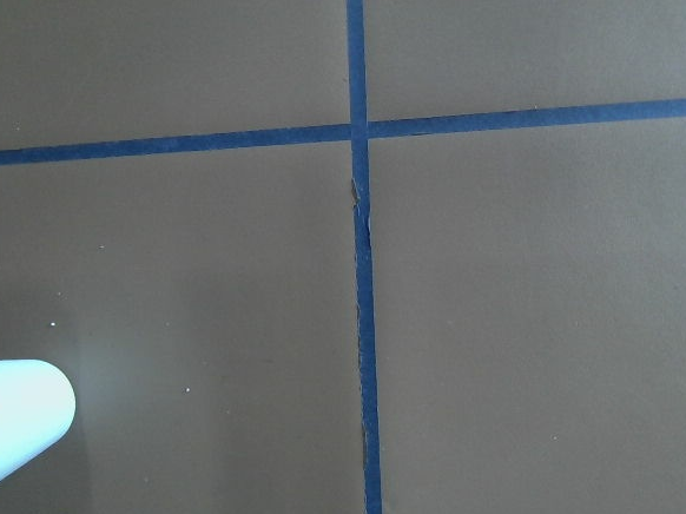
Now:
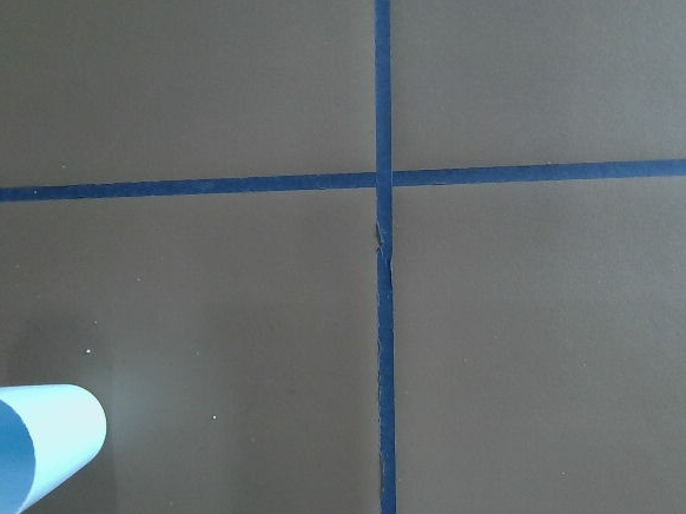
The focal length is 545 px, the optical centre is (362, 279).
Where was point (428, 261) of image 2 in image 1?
[408, 217]
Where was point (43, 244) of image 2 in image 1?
[0, 212]
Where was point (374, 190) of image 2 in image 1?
[349, 143]
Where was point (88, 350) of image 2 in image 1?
[53, 323]
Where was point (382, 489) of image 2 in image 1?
[365, 460]
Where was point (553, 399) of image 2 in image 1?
[543, 360]
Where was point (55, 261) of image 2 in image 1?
[14, 230]
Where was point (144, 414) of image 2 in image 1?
[114, 388]
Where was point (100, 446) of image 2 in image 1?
[70, 423]
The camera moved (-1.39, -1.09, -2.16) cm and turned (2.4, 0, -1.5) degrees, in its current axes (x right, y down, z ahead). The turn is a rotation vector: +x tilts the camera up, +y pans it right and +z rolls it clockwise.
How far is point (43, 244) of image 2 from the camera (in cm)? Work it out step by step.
In image 1: (0, 212)
Lens distortion: small
With the camera's turn undone = (0, 212) rotated by (-2.4, 0, 1.5) degrees = (3, 226)
Disparity in x = 3 - 43 = -40 px
Pixels from centre = 3 - 362 = -359 px
Depth = (focal length × move right - pixels from centre × move ahead) / disparity = (545 × (-1.39) - (-359) × (-2.16)) / (-40) = (-757.55 - 775.44) / (-40) = -1532.99 / (-40) = 38.3 cm
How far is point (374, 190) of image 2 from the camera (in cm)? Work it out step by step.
In image 1: (349, 143)
Lens distortion: small
With the camera's turn undone = (349, 143) rotated by (-2.4, 0, 1.5) degrees = (352, 167)
Disparity in y = 167 - 190 = -23 px
Pixels from centre = 167 - 279 = -112 px
Depth = (focal length × move down - pixels from centre × move ahead) / disparity = (545 × (-1.09) - (-112) × (-2.16)) / (-23) = (-594.05 - 241.92) / (-23) = -835.97 / (-23) = 36.3 cm
